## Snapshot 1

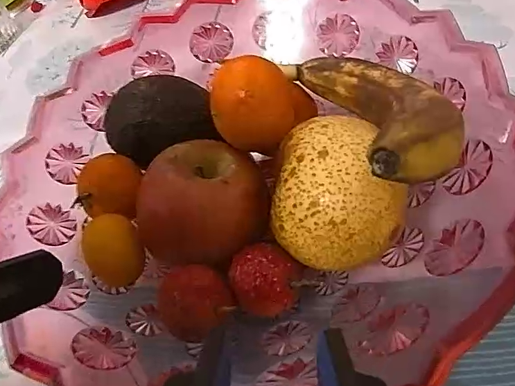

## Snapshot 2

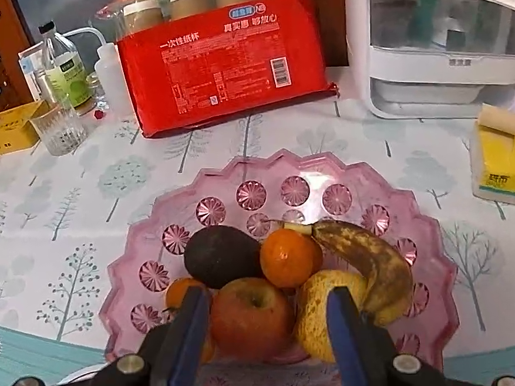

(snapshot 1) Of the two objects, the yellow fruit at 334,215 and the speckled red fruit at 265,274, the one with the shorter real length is the speckled red fruit.
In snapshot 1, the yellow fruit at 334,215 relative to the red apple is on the right.
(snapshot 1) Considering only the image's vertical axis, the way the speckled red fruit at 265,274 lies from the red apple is down.
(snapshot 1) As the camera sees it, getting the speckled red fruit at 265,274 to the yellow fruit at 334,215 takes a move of 2.7 cm to the right, 2.5 cm up and 1.6 cm back.
